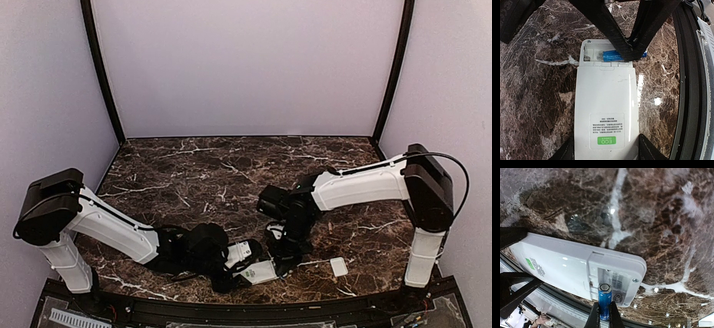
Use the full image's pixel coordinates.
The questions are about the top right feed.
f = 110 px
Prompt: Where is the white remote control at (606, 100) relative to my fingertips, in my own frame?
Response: left 0.1 cm; up 3.4 cm; forward 1.7 cm

